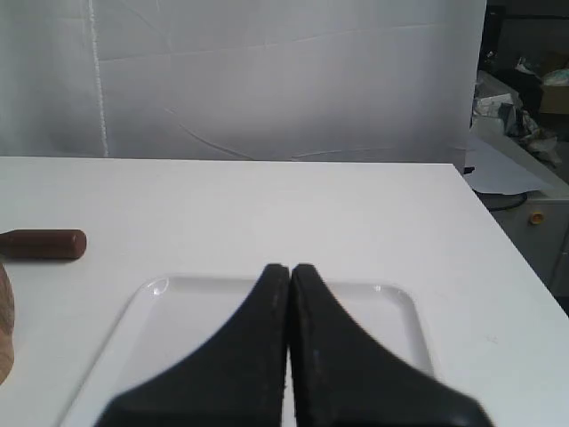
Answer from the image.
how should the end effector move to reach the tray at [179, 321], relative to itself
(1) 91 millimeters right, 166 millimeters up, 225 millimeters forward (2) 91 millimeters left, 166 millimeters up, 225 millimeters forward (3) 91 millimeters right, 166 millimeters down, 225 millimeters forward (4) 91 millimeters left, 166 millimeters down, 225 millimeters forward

(4) 91 millimeters left, 166 millimeters down, 225 millimeters forward

